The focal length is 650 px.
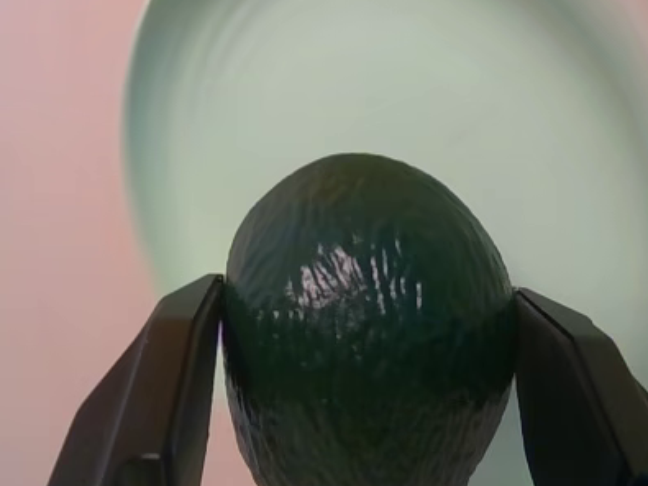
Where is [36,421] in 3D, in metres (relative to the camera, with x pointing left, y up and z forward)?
(0.187, -0.116, 0.412)

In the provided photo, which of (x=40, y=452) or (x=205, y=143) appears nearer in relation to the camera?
(x=205, y=143)

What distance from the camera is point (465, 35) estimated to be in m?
0.167

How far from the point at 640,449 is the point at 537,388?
0.026 m

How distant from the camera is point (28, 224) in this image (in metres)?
0.338

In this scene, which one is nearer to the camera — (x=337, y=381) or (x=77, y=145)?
(x=337, y=381)

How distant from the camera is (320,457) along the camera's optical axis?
10.1cm

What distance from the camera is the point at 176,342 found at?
97 millimetres

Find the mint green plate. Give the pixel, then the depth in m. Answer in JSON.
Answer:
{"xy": [410, 71], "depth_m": 0.179}

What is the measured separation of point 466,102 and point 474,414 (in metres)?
0.094

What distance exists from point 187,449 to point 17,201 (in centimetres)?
29.1

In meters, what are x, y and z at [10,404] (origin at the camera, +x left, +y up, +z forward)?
(0.213, -0.110, 0.429)

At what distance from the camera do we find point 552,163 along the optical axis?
0.162 meters

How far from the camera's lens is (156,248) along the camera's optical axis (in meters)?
0.249

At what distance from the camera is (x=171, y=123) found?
229 millimetres

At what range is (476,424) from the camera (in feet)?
0.346

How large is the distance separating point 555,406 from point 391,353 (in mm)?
28
